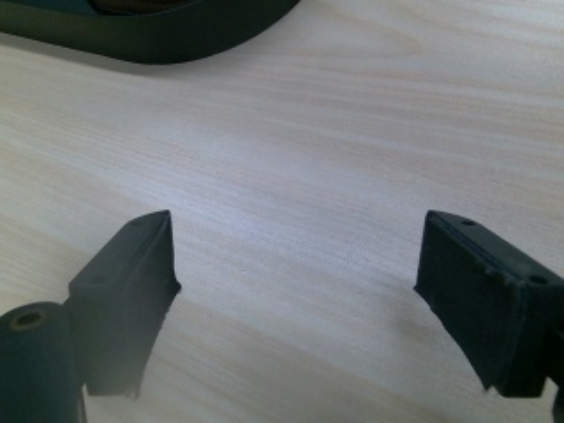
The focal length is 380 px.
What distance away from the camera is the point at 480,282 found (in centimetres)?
7.7

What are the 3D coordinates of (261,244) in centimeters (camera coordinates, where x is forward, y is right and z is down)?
(14.5, -0.8, 1.2)

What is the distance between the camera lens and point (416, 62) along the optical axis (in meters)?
0.162

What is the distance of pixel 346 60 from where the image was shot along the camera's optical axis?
0.168m

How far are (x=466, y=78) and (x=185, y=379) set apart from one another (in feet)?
0.513

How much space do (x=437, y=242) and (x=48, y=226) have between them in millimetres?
157

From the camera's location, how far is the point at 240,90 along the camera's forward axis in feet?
0.563

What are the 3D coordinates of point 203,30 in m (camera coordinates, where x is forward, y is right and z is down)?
(0.167, -0.035, -0.080)

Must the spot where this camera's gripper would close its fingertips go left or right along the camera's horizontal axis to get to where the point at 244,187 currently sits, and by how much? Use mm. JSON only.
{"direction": "left", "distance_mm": 18}

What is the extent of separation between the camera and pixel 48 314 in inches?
2.46

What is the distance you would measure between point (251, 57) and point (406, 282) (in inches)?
4.73

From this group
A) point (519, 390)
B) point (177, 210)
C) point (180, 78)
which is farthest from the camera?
point (180, 78)

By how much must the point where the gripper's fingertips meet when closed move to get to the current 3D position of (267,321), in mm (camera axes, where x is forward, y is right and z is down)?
(22, -8, 32)

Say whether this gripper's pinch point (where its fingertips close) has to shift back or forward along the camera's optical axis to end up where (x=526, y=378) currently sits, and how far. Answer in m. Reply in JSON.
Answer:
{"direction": "back", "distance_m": 0.040}

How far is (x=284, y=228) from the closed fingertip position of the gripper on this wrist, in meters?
0.034

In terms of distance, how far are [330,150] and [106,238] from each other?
3.92 inches

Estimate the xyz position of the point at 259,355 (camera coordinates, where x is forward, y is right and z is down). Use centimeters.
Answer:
(13.2, -0.8, 4.9)

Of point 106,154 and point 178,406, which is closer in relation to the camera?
point 178,406

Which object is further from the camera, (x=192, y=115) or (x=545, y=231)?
(x=192, y=115)

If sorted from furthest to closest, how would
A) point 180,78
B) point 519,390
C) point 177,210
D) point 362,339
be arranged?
point 180,78 > point 177,210 > point 362,339 > point 519,390

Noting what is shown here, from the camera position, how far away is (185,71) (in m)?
0.181

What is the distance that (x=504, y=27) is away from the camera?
0.527 ft

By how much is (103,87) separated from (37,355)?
0.546 feet

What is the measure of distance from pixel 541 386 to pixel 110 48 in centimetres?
20.8

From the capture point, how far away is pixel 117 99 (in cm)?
18.3

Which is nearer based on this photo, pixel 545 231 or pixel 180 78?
pixel 545 231

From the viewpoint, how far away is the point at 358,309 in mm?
132
